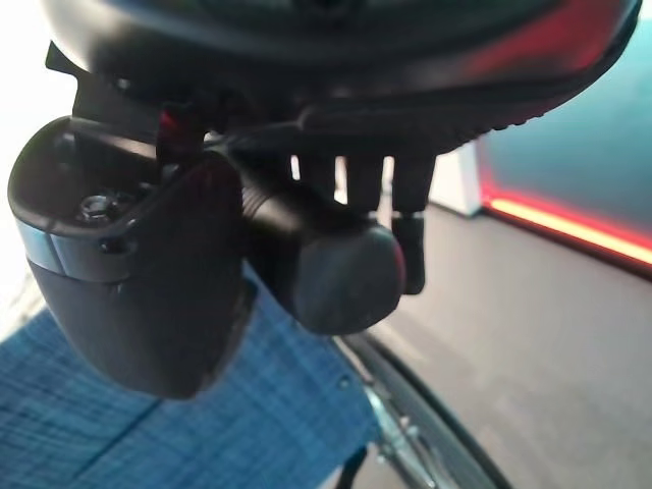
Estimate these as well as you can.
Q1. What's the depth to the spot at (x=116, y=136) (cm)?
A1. 5.5

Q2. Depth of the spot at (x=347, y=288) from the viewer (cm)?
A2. 7.9

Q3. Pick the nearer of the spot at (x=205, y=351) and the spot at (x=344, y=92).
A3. spot at (x=344, y=92)

